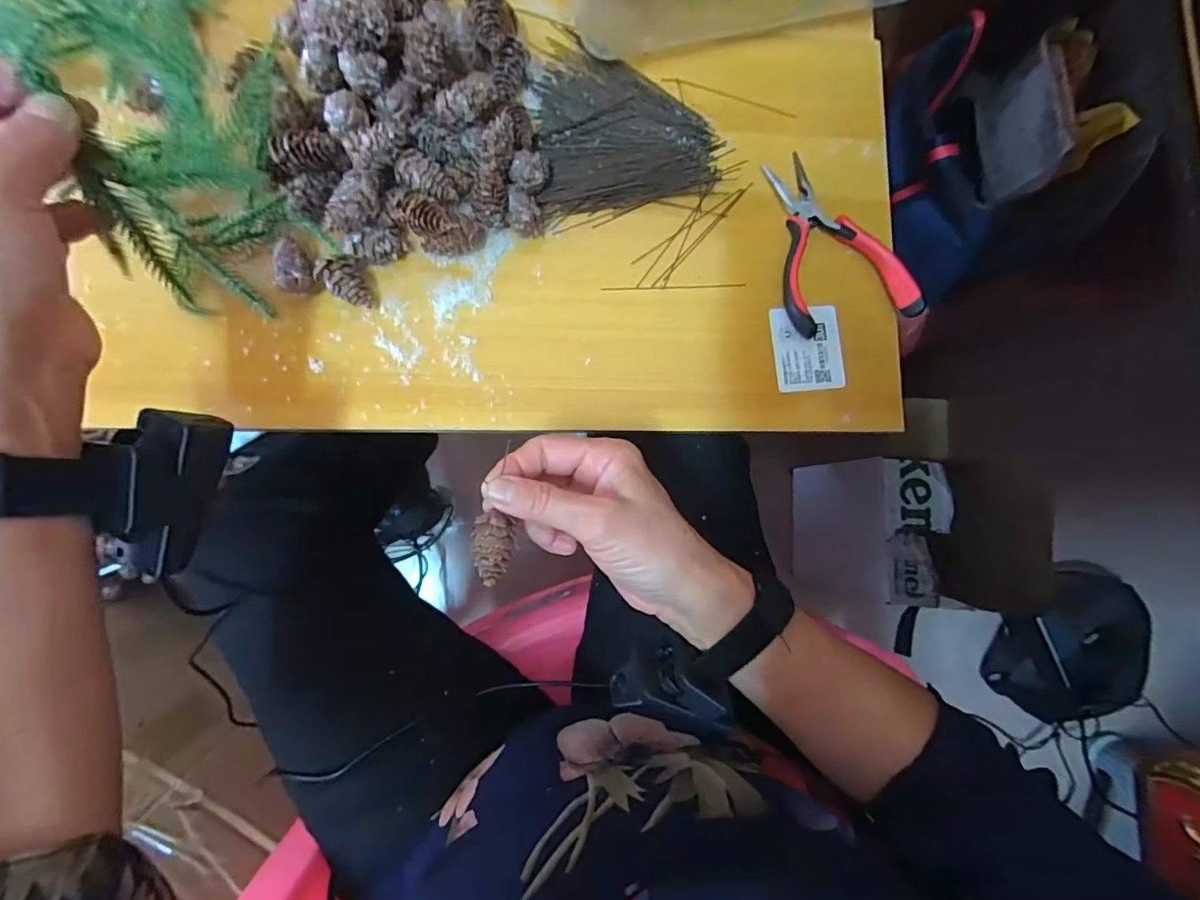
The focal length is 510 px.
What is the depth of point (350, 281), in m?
0.307
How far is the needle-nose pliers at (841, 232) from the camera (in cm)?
35.8
